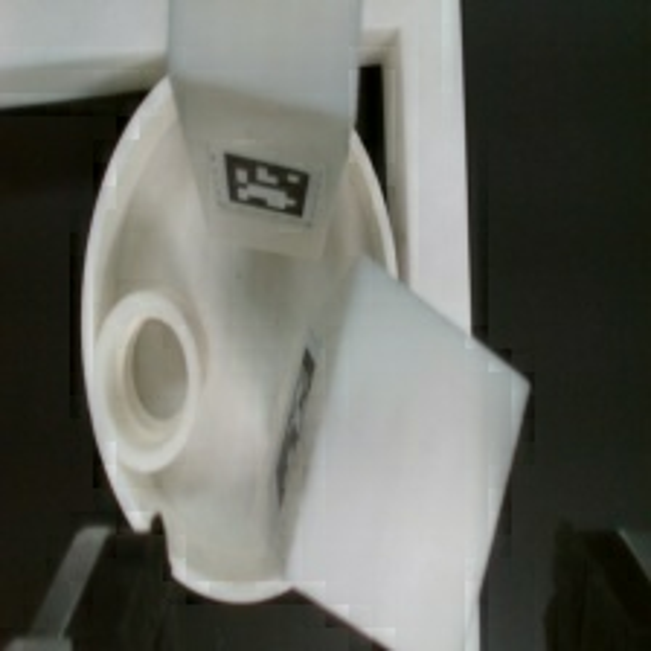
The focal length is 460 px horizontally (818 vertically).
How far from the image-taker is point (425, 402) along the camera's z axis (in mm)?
82

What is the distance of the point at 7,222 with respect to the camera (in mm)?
167

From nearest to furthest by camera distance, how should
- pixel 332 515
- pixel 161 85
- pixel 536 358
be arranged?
pixel 332 515
pixel 161 85
pixel 536 358

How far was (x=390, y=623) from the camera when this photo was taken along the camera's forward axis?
0.083m

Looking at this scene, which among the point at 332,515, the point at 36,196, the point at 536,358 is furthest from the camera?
the point at 536,358

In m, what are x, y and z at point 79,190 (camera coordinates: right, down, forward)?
(-0.092, -0.027, 0.169)

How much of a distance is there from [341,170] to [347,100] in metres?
0.017

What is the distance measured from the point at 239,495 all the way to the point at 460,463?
0.107 meters

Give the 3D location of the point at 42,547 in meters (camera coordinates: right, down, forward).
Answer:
(-0.108, 0.048, 0.172)

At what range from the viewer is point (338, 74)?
8.8 cm

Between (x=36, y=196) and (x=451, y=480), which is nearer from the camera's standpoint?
(x=451, y=480)

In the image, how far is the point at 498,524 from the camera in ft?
0.627

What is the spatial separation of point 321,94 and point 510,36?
0.127 meters

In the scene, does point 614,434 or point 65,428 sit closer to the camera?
point 65,428

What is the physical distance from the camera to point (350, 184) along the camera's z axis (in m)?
0.167

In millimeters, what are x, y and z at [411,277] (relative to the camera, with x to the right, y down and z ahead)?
(27, -8, 155)

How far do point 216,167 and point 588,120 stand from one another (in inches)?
6.10

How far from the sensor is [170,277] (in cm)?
16.6

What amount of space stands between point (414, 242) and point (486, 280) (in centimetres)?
4.8

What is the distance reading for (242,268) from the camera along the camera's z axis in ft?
0.554

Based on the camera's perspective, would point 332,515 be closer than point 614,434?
Yes

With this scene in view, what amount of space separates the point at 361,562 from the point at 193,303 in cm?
10.6

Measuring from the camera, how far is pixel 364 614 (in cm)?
8.2
